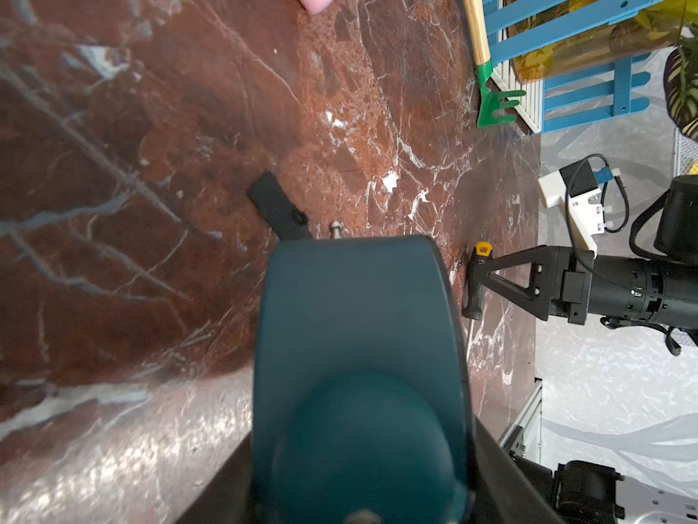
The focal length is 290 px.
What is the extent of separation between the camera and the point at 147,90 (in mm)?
119

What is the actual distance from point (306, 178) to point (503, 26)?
13.30 inches

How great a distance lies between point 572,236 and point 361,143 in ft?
0.745

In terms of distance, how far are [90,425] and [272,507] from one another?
8.6 centimetres

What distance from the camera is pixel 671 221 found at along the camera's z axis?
23.0 cm

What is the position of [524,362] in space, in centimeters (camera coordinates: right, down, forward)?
(35.7, 19.1, 57.5)

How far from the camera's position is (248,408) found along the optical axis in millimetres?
153

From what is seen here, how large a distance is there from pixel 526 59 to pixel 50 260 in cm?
54.5

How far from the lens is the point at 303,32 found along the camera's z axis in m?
0.170

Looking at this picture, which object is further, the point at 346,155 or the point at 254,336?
the point at 346,155

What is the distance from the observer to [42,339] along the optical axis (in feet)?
0.333

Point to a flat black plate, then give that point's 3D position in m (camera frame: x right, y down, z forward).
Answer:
(278,211), at (-0.038, -0.025, 0.161)

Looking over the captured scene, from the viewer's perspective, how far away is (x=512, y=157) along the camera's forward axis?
0.474 metres

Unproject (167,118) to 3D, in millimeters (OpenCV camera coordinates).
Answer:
(-73, -55, 124)

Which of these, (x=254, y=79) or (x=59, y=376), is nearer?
(x=59, y=376)

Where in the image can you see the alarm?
(357, 362)

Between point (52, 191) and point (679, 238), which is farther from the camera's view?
point (679, 238)

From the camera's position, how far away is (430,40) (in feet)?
0.888

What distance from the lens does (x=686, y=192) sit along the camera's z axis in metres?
0.218
